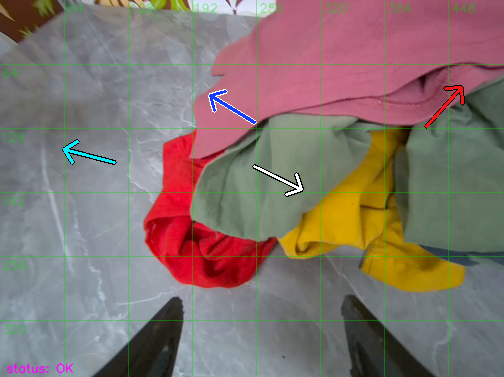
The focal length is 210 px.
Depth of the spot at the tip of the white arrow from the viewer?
4.7 in

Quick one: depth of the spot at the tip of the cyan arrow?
12.6 in

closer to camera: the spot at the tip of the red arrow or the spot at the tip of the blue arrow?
the spot at the tip of the red arrow

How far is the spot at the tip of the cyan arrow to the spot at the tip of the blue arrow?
9.8 in

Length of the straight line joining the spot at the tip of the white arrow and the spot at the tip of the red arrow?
4.1 in

